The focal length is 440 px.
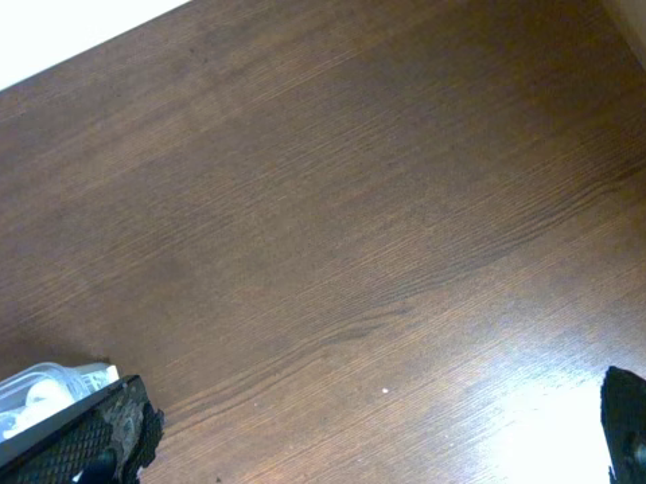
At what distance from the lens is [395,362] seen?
445mm

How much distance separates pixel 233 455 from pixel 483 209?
362mm

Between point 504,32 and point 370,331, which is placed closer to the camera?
point 370,331

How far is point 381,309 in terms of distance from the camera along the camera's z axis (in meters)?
0.45

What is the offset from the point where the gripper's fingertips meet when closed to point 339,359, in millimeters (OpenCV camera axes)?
(11, 86, 354)

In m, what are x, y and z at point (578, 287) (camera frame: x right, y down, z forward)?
(0.273, 0.048, 0.445)

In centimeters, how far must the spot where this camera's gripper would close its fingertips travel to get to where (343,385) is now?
36.8

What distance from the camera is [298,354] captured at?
0.45m

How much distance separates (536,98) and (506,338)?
0.883 feet

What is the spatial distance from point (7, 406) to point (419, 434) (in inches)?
14.21

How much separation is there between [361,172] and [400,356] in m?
0.20

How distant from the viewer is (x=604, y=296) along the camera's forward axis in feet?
1.45

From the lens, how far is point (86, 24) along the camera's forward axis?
0.48 metres

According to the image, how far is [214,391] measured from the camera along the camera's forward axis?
45.1 centimetres

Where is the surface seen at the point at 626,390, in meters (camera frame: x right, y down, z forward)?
(0.055, 0.027, 0.074)

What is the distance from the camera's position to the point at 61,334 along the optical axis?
0.47 meters

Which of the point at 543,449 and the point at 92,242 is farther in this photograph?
the point at 92,242

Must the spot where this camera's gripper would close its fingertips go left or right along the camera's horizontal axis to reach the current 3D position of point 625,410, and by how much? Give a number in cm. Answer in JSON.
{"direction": "right", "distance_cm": 4.4}

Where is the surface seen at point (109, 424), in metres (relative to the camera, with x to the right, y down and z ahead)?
(-0.038, 0.033, 0.081)

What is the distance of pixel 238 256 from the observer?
46.7 centimetres

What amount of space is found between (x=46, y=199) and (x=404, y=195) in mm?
382

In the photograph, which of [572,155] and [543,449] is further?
[572,155]

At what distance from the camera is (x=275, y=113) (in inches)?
19.10

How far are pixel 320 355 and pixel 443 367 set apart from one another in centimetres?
12.7

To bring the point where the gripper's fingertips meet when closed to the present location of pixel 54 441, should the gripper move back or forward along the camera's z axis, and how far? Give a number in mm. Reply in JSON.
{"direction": "back", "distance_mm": 22}
